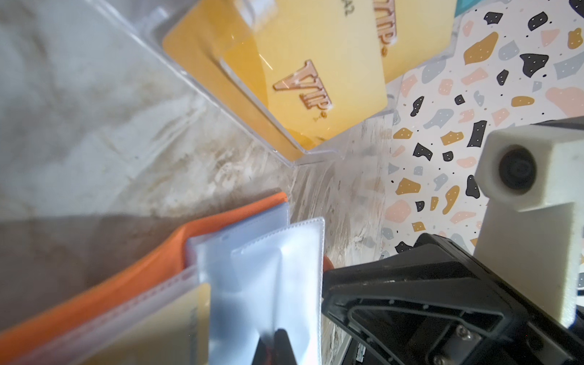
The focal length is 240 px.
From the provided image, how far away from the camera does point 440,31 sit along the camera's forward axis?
0.11m

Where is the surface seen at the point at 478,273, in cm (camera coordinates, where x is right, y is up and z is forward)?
(10.2, -4.8, 13.9)

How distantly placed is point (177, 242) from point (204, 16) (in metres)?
0.06

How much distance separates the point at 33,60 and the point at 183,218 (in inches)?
1.96

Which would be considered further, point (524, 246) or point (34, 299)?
point (524, 246)

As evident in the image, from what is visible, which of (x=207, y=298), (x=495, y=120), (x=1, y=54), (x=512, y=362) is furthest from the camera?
(x=495, y=120)

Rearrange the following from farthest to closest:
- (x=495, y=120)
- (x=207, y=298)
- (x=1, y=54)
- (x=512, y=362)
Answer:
(x=495, y=120), (x=512, y=362), (x=207, y=298), (x=1, y=54)

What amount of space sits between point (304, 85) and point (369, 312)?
12.0 centimetres

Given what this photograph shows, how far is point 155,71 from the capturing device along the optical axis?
0.07 metres

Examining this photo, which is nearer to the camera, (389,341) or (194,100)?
(194,100)

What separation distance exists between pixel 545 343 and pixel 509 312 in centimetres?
1.8

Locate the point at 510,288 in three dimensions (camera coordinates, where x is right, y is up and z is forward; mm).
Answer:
(118, -55, 138)

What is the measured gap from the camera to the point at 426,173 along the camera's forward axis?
0.63 metres

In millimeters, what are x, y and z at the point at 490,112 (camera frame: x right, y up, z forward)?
(421, 135, 575)

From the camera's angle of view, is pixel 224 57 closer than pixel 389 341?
Yes

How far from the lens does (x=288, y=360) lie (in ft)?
0.23

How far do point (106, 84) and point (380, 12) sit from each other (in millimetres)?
94

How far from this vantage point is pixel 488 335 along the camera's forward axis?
0.379ft

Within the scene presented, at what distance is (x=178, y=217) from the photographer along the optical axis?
0.256 ft

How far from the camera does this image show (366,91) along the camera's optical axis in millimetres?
112

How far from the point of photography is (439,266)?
0.474 feet

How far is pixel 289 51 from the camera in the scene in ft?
0.27

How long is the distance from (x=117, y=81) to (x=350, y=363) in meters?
0.40
